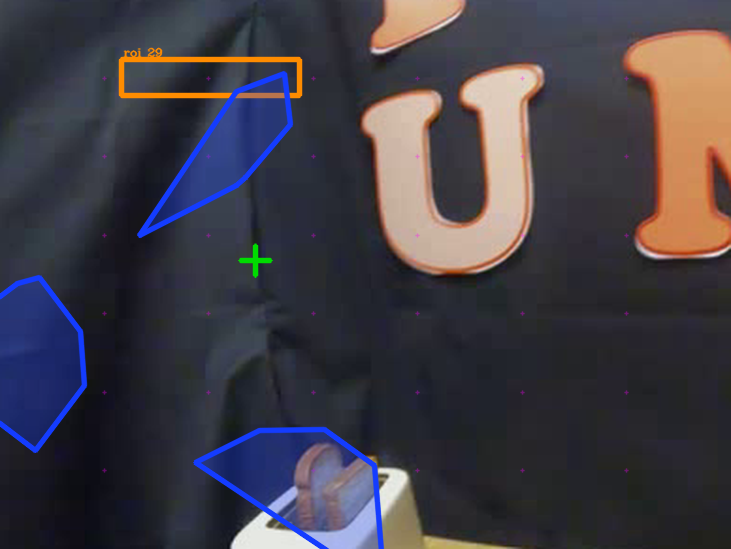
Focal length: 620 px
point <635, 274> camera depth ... 69 cm.
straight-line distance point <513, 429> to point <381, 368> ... 25 cm.
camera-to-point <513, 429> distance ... 83 cm.
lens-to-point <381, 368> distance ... 99 cm.
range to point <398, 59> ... 93 cm.
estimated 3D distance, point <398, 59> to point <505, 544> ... 88 cm.
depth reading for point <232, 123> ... 114 cm.
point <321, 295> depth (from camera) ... 107 cm.
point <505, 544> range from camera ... 86 cm.
